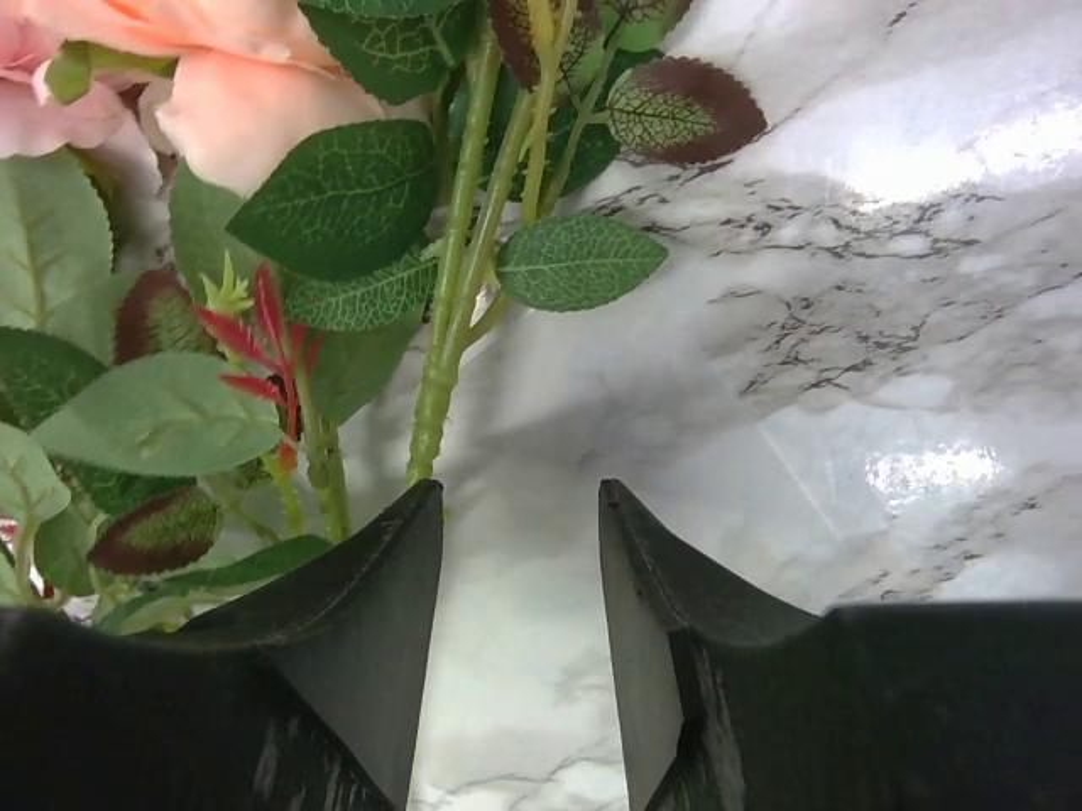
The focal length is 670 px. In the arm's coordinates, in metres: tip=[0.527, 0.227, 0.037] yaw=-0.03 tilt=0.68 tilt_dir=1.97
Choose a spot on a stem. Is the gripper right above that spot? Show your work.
Stem: at (445, 353)
Spot straight below the gripper: (541, 473)
Error right in the picture ~ -0.013 m
Error up in the picture ~ 0.033 m
Picture right, in the arm's axes = (cos(yaw), sin(yaw)) = (cos(-0.03), sin(-0.03)) = (1.000, -0.030)
Picture up, in the arm's axes = (-sin(yaw), cos(yaw)) = (0.030, 1.000)
Move = error right * picture right + error up * picture up = -0.013 * (1.000, -0.030) + 0.033 * (0.030, 1.000) = (-0.012, 0.033) m
New position = tip + move = (0.527, 0.227) + (-0.012, 0.033) = (0.515, 0.260) m
Length of the move = sqrt((-0.012)**2 + 0.033**2) = 0.035 m
Lined up (within 0.02 m)? 0.035 >= 0.02, so no
